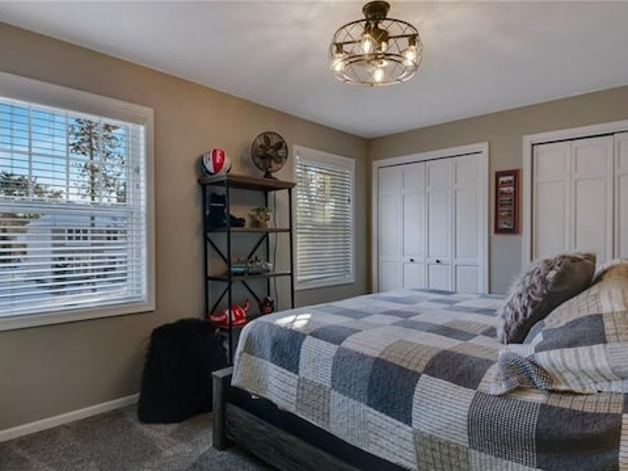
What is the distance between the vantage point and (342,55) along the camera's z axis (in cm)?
226

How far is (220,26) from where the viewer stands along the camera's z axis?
247 centimetres

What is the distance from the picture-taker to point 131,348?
9.75ft

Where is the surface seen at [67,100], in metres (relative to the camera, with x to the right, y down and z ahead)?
(-1.60, -0.88, 2.63)

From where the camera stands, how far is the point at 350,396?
1668mm

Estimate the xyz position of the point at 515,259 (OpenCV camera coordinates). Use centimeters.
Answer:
(194, 23, 408)

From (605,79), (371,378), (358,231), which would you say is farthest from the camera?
(358,231)

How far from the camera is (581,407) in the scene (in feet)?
3.96

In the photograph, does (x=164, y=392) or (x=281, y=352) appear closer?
(x=281, y=352)

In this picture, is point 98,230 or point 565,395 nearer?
point 565,395

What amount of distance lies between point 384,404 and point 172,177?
240cm

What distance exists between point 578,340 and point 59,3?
9.31ft

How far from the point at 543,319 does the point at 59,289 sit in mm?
2716

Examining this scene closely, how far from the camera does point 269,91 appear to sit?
3564 mm

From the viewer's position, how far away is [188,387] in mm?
2778

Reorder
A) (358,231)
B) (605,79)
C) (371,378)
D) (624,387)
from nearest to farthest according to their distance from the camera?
(624,387) → (371,378) → (605,79) → (358,231)

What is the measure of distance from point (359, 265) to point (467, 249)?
4.23 feet

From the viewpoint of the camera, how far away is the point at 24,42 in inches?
96.8

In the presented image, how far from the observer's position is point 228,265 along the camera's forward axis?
3.24 metres

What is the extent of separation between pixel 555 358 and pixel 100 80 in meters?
3.04

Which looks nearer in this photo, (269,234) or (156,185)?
(156,185)

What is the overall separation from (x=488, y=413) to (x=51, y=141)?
111 inches

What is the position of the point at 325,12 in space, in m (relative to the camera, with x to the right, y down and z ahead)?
(0.06, -1.24, 2.31)
